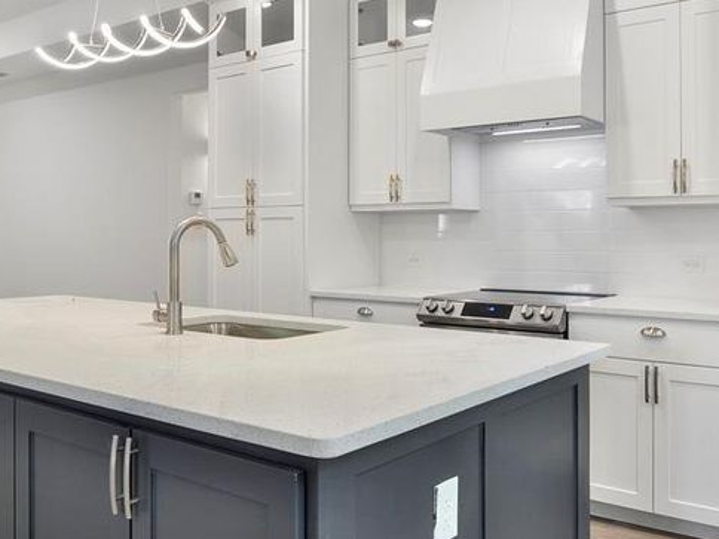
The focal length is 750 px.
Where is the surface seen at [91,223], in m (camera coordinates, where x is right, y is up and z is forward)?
(-2.34, 0.42, 6.87)

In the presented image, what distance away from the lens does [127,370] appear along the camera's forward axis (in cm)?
175

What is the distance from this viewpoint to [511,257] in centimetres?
402

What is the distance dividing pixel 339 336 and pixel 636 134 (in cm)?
180

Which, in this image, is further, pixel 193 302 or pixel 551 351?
pixel 193 302

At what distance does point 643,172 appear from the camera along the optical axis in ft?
10.6

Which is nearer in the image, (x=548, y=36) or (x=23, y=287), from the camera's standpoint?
(x=548, y=36)

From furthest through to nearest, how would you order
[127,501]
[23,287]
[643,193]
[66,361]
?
1. [23,287]
2. [643,193]
3. [66,361]
4. [127,501]

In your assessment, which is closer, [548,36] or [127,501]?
[127,501]

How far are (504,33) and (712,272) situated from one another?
57.7 inches

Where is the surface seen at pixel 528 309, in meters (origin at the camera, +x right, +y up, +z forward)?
(0.73, -0.17, 3.24)

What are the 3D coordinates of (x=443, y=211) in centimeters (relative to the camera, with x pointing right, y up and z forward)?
(47, 32, 415)

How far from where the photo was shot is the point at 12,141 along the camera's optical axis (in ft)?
25.6

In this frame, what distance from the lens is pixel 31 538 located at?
1.85m

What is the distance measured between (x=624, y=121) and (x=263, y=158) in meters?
2.02

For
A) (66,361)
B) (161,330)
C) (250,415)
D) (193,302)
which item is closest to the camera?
(250,415)

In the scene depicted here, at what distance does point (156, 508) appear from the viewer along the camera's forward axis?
5.03 feet

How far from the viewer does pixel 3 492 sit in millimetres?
1919

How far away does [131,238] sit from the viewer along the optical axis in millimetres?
6454

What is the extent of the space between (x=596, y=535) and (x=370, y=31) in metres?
2.85

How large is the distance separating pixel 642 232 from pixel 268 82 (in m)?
2.20

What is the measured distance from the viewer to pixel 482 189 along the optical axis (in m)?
4.13

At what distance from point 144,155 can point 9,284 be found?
2.56m
